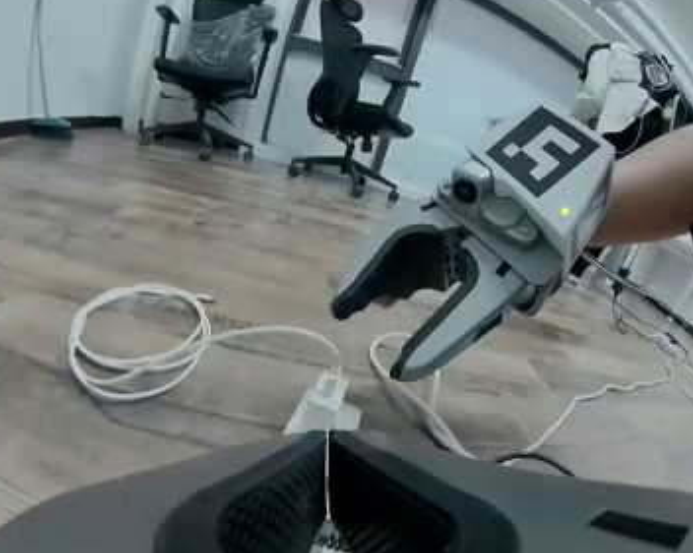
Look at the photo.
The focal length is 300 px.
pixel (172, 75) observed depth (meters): 1.209
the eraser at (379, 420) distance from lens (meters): no eraser visible
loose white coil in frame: yes
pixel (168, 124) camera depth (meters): 1.584
